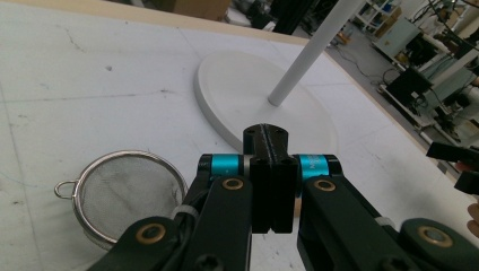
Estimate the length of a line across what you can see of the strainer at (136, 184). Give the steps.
Actual size: about 6.7 cm
Opposite edges: (79, 221), (169, 163)
Size in pixels = sqrt((169 - 79)^2 + (221 - 163)^2) = 107 px
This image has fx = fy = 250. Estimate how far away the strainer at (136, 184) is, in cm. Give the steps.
Depth = focal length * actual size / size in pixels = 250 * 6.7 / 107 = 15.7 cm
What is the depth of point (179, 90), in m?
0.266
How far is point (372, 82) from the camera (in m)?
3.001
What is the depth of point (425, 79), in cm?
251.1
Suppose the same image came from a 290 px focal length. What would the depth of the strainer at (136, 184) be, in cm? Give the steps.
Depth = focal length * actual size / size in pixels = 290 * 6.7 / 107 = 18.2 cm
